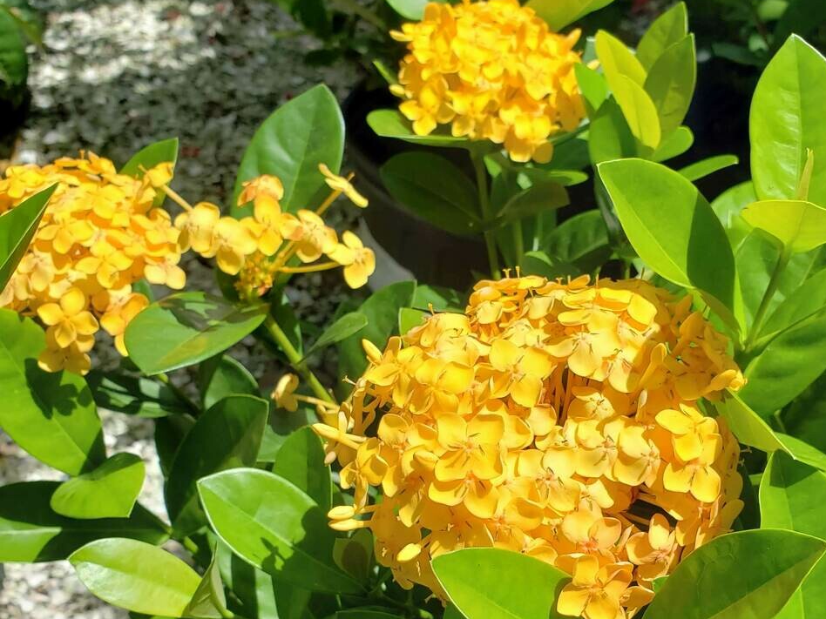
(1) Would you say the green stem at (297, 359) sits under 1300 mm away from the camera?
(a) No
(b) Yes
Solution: (b) Yes
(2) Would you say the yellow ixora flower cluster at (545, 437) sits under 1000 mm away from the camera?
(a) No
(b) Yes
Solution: (b) Yes
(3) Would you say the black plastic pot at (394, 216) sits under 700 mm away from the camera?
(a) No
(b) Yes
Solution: (a) No
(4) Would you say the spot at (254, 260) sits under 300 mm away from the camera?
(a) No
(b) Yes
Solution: (a) No
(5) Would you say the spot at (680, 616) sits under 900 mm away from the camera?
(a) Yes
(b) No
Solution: (a) Yes
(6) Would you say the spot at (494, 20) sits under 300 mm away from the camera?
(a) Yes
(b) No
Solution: (b) No
